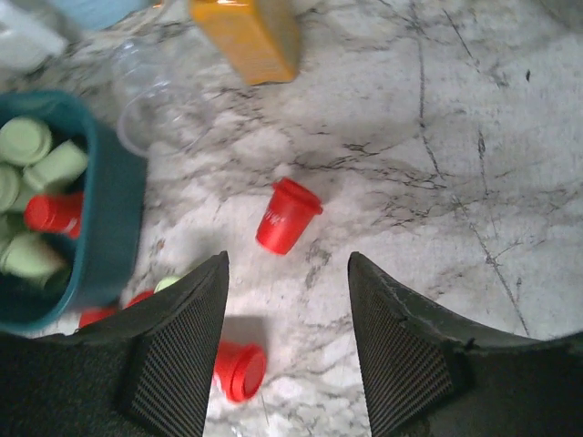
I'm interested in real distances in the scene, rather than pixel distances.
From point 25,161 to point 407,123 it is 0.288 m.
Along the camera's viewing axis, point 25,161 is 0.276 m out.
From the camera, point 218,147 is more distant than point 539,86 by 0.060 m.
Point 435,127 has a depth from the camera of 0.229 m.
